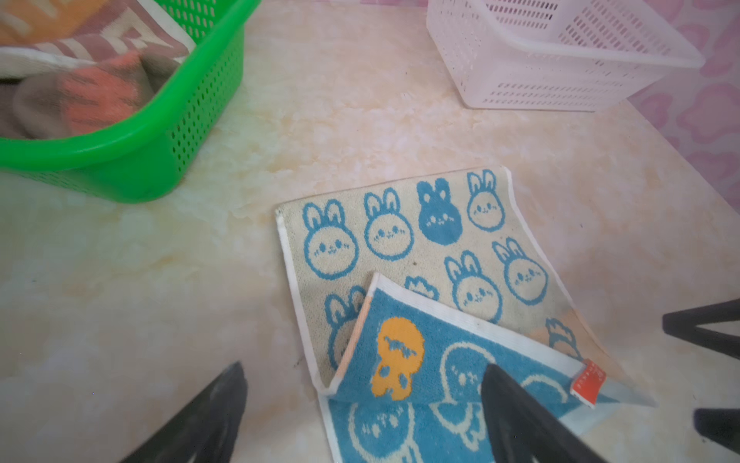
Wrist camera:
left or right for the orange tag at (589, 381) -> right
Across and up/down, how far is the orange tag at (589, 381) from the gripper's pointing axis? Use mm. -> right by 176 millimetres, down by 96 millimetres
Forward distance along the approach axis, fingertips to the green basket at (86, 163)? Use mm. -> 74 millimetres
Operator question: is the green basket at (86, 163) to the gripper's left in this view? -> yes
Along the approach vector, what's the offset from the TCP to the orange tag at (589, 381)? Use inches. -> 2.5 inches
